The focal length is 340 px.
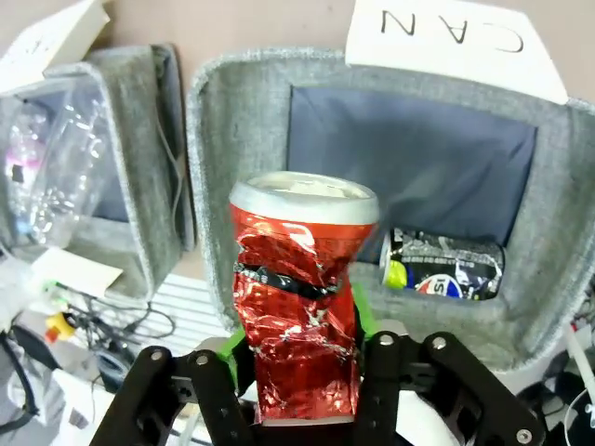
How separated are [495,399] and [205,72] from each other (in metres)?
0.197

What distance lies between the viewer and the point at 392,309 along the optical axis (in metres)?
0.305

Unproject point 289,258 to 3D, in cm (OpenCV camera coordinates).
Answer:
(-0.3, 0.9, 10.4)

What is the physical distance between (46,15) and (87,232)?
0.279 meters

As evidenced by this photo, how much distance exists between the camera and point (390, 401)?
0.079 meters

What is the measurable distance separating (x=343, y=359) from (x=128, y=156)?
0.204 m

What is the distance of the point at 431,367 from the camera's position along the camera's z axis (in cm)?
9.4

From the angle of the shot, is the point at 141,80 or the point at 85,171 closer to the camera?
the point at 141,80

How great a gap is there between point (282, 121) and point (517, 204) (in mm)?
221

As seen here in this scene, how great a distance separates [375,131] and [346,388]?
0.690ft

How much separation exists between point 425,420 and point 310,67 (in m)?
0.384

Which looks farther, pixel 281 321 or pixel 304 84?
pixel 304 84

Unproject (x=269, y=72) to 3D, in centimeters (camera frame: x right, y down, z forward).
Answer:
(-2.1, -11.7, 23.5)

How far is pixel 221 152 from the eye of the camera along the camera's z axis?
238mm

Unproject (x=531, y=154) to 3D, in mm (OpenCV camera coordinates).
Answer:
(200, -64, 237)

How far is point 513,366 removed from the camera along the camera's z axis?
0.772ft

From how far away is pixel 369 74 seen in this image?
230mm

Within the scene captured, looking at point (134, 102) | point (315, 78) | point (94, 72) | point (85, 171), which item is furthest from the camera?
point (85, 171)

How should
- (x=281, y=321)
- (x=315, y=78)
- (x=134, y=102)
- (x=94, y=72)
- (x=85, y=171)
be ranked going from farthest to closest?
(x=85, y=171) > (x=315, y=78) > (x=134, y=102) > (x=94, y=72) > (x=281, y=321)

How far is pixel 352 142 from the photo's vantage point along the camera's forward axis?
0.271m

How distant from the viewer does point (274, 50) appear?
16.1cm

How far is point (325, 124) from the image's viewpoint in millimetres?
267

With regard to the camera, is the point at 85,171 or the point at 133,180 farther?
the point at 85,171
